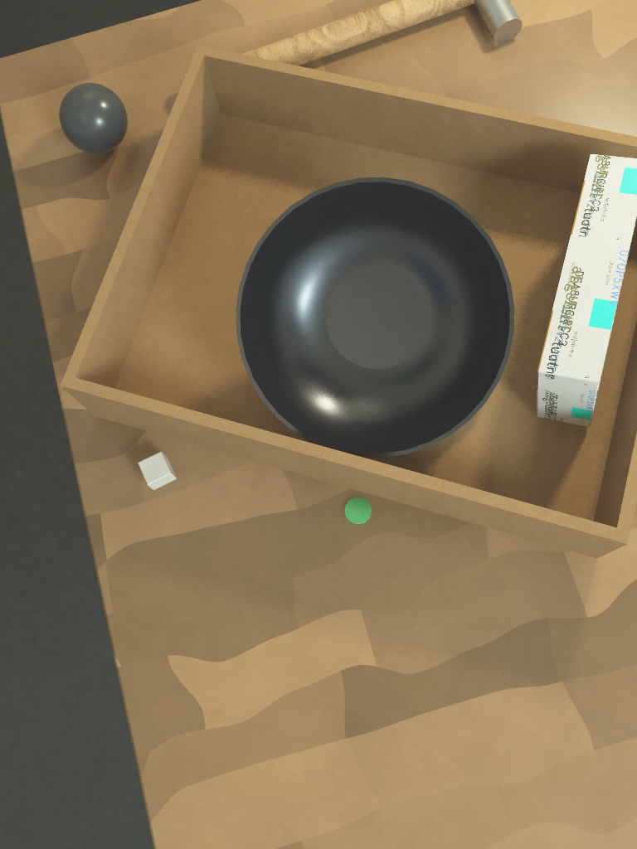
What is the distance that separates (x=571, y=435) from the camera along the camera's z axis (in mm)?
617

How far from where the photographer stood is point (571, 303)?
0.549 meters

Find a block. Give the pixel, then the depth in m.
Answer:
[157,470], 0.613 m

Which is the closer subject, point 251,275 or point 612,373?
point 251,275

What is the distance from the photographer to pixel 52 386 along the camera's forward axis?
1.481m

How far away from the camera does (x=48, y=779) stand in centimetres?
129.2

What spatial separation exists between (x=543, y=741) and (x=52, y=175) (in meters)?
0.606

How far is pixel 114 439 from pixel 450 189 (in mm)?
345

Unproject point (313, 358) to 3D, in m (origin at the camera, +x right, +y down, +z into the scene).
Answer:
(-0.003, -0.049, 0.606)

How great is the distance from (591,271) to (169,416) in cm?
30.7

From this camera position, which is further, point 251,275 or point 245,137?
point 245,137

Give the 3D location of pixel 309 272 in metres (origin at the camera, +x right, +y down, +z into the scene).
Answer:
(-0.006, -0.111, 0.593)

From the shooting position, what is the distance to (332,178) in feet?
2.273

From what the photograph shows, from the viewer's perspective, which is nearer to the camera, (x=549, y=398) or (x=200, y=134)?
(x=549, y=398)

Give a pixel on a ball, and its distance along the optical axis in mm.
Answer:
[93,118], 669 mm

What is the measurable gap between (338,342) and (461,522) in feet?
0.533

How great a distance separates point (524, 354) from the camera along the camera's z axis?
0.638 metres

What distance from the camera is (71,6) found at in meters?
1.722

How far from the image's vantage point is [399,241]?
1.909 feet
